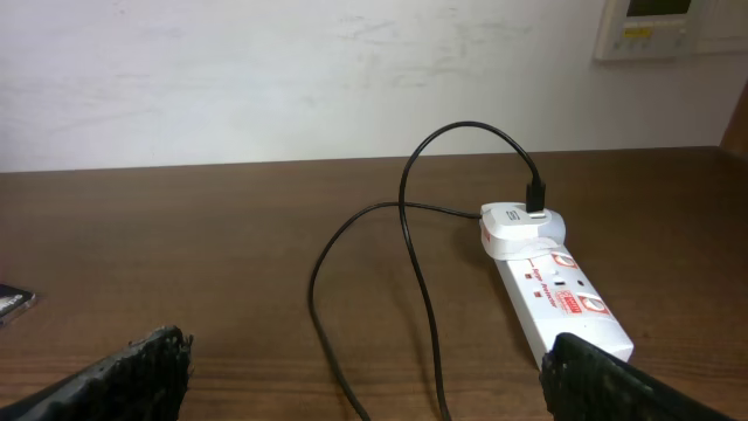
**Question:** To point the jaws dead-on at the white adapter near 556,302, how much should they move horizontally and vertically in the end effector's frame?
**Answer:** 14.4 cm to the right, 11.7 cm down

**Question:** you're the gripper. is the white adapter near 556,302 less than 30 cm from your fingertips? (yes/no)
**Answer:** yes

